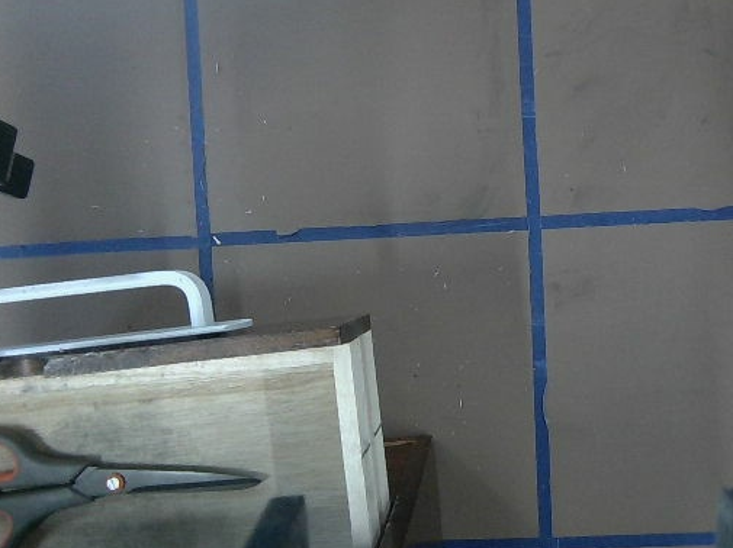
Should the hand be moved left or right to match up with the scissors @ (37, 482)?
left
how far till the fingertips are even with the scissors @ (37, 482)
about 17.6 centimeters
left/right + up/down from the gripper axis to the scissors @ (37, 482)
23.0 centimeters to the left and 7.3 centimeters down
